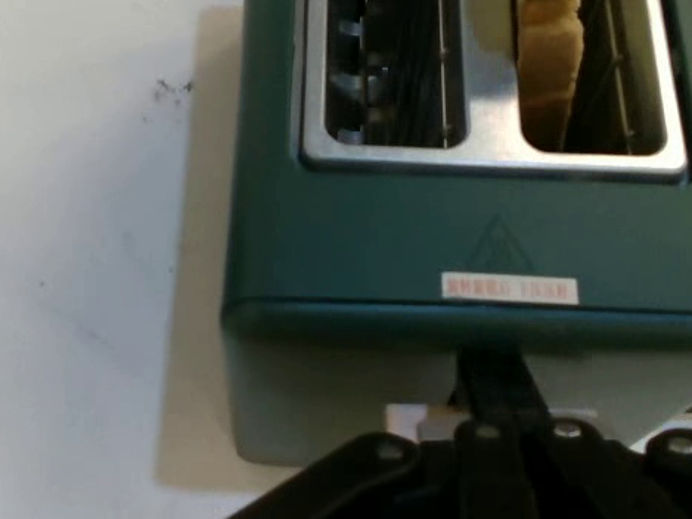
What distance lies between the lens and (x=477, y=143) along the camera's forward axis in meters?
0.209

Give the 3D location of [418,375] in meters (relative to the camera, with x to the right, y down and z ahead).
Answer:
(0.017, 0.027, 0.211)

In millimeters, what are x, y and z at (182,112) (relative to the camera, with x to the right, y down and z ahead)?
(-72, -65, 392)

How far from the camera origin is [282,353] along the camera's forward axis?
0.200m

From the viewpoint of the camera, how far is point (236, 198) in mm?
205

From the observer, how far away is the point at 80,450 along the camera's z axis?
329 mm

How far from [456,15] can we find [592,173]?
0.187 ft

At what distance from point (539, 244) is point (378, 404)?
66 mm

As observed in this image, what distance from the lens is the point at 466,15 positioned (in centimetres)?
22.7

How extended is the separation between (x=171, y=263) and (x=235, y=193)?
163mm

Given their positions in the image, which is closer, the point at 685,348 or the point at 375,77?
the point at 685,348

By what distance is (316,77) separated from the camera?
0.216 m

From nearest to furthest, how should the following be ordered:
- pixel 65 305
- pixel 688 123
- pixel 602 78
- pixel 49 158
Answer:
pixel 688 123 < pixel 602 78 < pixel 65 305 < pixel 49 158

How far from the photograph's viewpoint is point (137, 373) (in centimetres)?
34.2

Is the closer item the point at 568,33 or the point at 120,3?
the point at 568,33

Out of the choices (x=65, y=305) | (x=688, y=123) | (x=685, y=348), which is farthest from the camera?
(x=65, y=305)

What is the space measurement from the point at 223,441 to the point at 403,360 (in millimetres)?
152

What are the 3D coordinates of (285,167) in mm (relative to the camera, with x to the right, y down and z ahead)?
(-14, -21, 205)

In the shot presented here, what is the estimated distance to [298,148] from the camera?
0.683 ft

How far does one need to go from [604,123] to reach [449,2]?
54 millimetres

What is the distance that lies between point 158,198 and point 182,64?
6.9 centimetres

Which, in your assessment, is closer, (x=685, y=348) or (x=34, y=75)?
(x=685, y=348)

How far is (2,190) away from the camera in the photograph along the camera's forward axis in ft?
1.217
